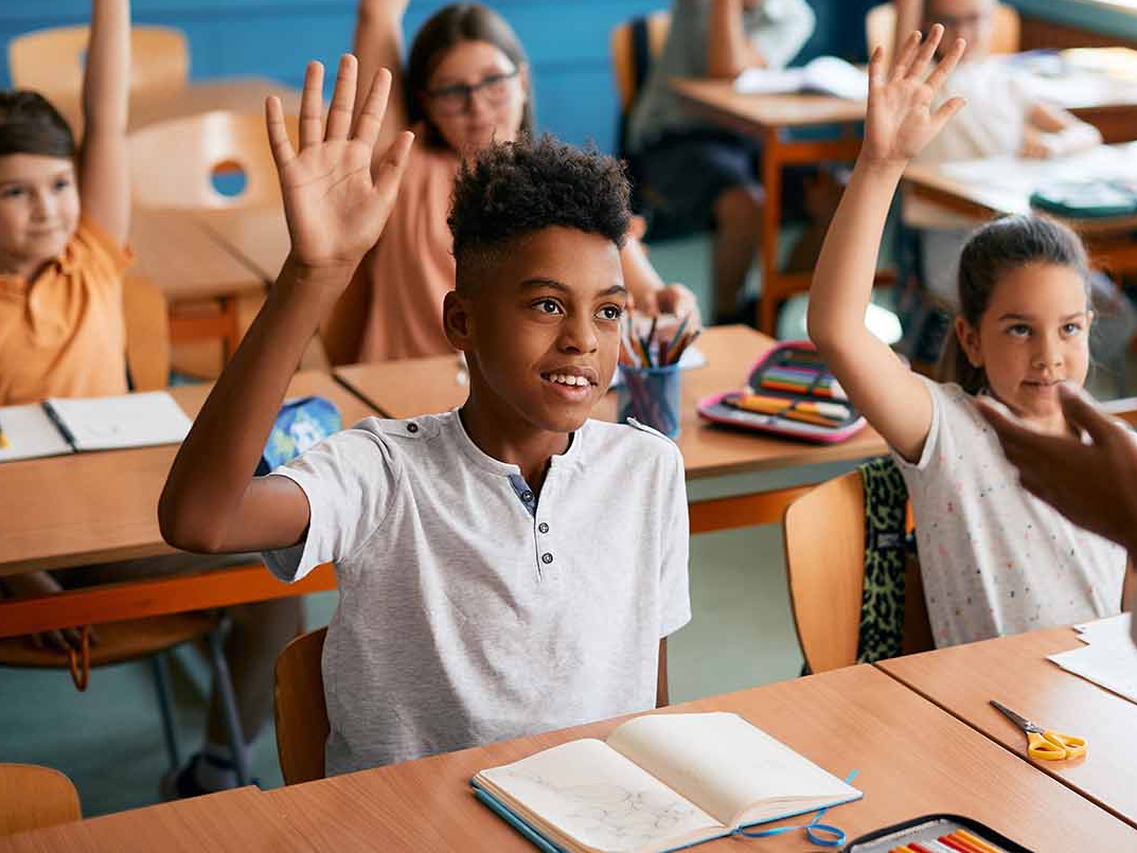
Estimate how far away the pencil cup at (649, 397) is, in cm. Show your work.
Edge pixels: (674, 363), (673, 439)
Physical size parallel to the image plane ≈ 10.3 cm
Size in the image = sqrt((674 - 673)^2 + (439 - 363)^2) = 76 px
Focal length ≈ 1860 px
Depth = focal length * physical size / size in the image = 1860 * 10.3 / 76 = 252.1 cm
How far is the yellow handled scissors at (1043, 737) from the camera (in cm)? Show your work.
Edge pixels: (989, 703), (1086, 747)
Physical size parallel to the image plane ≈ 9.5 cm
Size in the image = sqrt((1086 - 989)^2 + (747 - 703)^2) = 107 px
Depth = focal length * physical size / size in the image = 1860 * 9.5 / 107 = 165.1 cm
